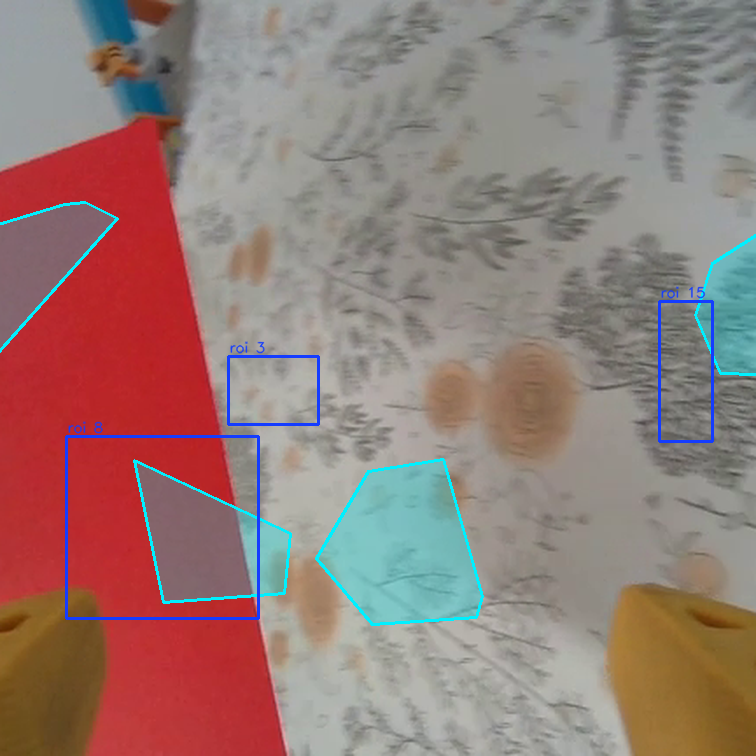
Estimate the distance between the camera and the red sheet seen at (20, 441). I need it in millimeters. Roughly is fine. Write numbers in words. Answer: One hundred thirty-nine millimetres.
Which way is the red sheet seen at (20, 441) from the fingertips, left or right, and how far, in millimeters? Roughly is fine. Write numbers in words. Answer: Left: sixty-eight millimetres.
